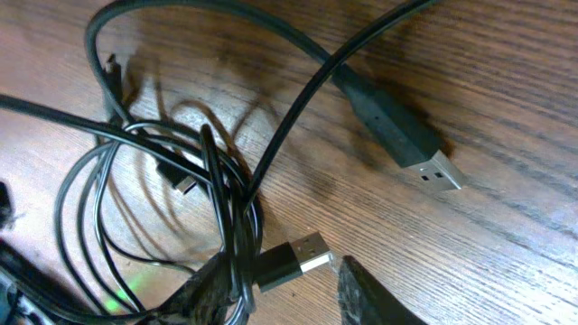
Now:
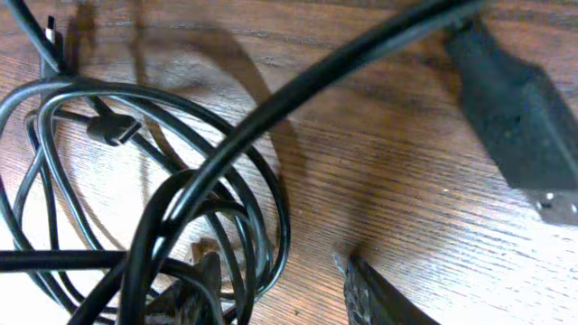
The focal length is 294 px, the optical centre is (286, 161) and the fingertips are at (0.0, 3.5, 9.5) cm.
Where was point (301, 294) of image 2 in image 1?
[298, 283]
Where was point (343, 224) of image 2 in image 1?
[337, 242]
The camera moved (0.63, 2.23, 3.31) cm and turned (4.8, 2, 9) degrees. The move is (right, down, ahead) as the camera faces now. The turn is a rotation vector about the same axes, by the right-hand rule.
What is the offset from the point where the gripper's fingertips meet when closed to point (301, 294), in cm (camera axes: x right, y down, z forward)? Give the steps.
Match in image 1: (298, 283)
Lens distortion: small
With the camera's turn undone = (298, 283) rotated by (-4.8, -2, -9) degrees = (310, 310)
Shift in y = 310 - 294 = 16 px
Pixels from centre = 310 - 161 = 149 px
Depth = (focal length * move down - pixels from centre * move ahead) / shift = (294 * 2.23 - 149 * 3.31) / 16 = (655.62 - 493.19) / 16 = 162.43 / 16 = 10.2 cm
Right of the camera = (x - centre x) * depth / focal length = (301 - 286) * 10.2 / 294 = 0.5 cm
Down from the camera = (y - centre y) * depth / focal length = (294 - 161) * 10.2 / 294 = 4.6 cm
From the fingertips = (right, down, depth) - fingertips = (0.5, 4.6, 10.2) - (0.0, 3.5, 9.5) = (0.5, 1.1, 0.7) cm
Is that point where the fingertips would close? maybe
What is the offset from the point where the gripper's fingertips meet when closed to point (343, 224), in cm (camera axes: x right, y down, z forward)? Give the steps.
Match in image 1: (337, 242)
Lens distortion: small
With the camera's turn undone = (337, 242) rotated by (-4.8, -2, -9) degrees = (342, 260)
Shift in y = 260 - 224 = 36 px
Pixels from centre = 260 - 161 = 99 px
Depth = (focal length * move down - pixels from centre * move ahead) / shift = (294 * 2.23 - 99 * 3.31) / 36 = (655.62 - 327.69) / 36 = 327.93 / 36 = 9.1 cm
Right of the camera = (x - centre x) * depth / focal length = (343 - 286) * 9.1 / 294 = 1.8 cm
Down from the camera = (y - centre y) * depth / focal length = (224 - 161) * 9.1 / 294 = 1.9 cm
From the fingertips = (right, down, depth) - fingertips = (1.8, 1.9, 9.1) - (0.0, 3.5, 9.5) = (1.8, -1.6, -0.4) cm
Is that point where the fingertips would close? maybe
